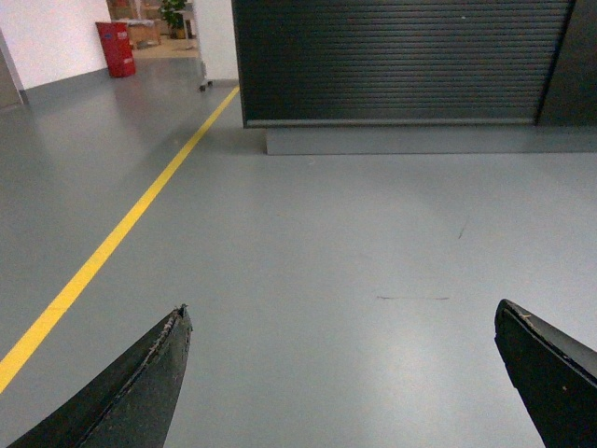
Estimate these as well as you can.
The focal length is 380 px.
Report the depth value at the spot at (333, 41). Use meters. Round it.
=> Its depth is about 1.51 m.
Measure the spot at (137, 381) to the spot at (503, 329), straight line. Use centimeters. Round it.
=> About 9 cm apart.
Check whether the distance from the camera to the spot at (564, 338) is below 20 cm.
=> yes
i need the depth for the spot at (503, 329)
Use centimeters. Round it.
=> Looks like 10 cm.
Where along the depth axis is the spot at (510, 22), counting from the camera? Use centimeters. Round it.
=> The camera is 149 cm from the spot at (510, 22).
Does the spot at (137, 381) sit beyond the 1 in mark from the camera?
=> yes
